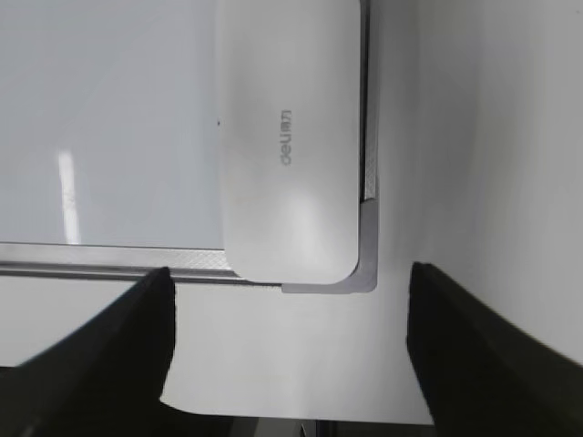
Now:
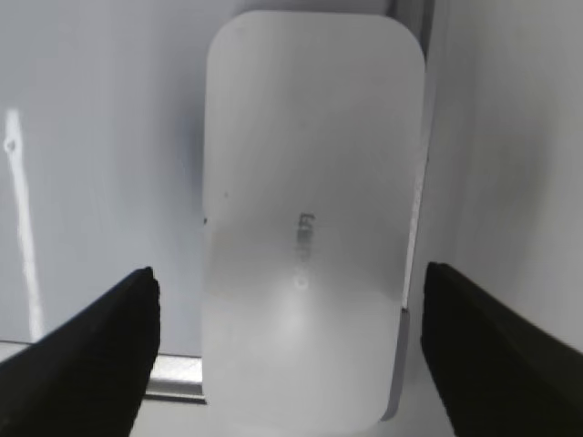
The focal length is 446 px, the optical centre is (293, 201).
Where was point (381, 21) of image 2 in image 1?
out of view
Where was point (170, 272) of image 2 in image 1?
[198, 185]
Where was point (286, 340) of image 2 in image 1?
[278, 206]
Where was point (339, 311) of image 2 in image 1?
[313, 180]
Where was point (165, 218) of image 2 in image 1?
[192, 143]
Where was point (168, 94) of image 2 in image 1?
[191, 50]
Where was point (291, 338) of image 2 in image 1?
[281, 203]
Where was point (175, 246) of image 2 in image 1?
[200, 164]
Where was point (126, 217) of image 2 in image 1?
[164, 144]
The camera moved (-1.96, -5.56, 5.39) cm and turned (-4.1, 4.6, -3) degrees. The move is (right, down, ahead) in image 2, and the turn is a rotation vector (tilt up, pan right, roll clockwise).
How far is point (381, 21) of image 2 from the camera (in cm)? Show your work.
Same point in image 1: out of view, so can't triangulate
Estimated depth ≈ 12.2 cm
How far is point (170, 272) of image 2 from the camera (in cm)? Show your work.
Same point in image 1: (198, 185)
Lens distortion: small
Without the rotation = (198, 185) rotated by (4.1, -4.6, 3) degrees = (161, 146)
Disparity in y = 146 - 272 = -126 px
Pixels from centre = 146 - 201 = -55 px
Depth = (focal length × move down - pixels from centre × move ahead) / disparity = (446 × (-5.56) - (-55) × 5.39) / (-126) = (-2479.76 - (-296.45)) / (-126) = -2183.31 / (-126) = 17.3 cm
